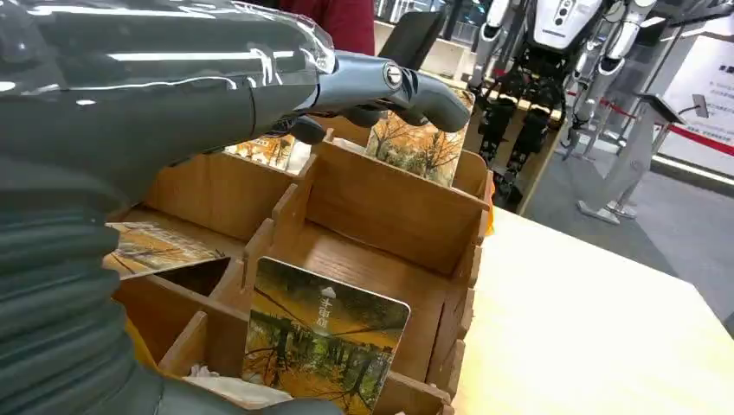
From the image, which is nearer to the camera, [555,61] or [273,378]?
[273,378]

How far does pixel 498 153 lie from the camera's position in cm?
202.6

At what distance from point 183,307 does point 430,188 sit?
0.424 feet

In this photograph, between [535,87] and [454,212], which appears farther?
[535,87]

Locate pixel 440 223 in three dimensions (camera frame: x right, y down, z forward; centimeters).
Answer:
(4.1, 0.8, 21.1)

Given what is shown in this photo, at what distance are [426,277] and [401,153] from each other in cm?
7.5

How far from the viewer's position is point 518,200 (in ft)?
7.400

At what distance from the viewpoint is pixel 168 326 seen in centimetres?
14.8

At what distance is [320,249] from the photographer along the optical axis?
0.220 metres

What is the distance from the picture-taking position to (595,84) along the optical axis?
1649 mm

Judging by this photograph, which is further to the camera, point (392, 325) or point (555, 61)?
point (555, 61)

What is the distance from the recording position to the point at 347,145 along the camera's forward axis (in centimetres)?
22.3

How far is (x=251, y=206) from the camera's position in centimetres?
20.7

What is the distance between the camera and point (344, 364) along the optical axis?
0.417 feet

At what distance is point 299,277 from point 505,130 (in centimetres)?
201.0

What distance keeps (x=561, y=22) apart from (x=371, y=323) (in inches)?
73.36

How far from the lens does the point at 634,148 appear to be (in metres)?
2.522

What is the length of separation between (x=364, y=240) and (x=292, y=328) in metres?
0.109

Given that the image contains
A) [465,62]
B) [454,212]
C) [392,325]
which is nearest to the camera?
[392,325]

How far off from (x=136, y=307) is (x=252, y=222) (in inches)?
3.02

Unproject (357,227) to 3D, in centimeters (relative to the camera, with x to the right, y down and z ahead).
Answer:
(-0.5, 1.1, 22.6)

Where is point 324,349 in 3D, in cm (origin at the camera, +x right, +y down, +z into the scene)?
(-1.4, 4.7, 12.7)

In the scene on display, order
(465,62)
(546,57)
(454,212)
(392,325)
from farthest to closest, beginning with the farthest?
(465,62) > (546,57) > (454,212) > (392,325)
